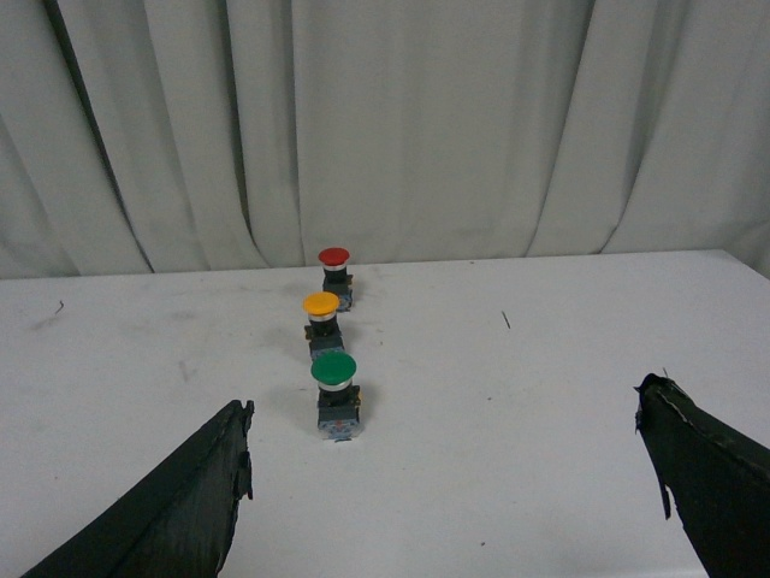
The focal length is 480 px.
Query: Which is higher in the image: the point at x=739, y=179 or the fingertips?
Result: The point at x=739, y=179
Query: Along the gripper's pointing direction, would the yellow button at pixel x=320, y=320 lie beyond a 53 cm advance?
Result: No
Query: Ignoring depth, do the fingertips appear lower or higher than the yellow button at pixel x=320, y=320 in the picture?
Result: Lower
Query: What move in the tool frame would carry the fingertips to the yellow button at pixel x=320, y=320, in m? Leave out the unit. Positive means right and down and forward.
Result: [-0.076, 0.198, 0.334]
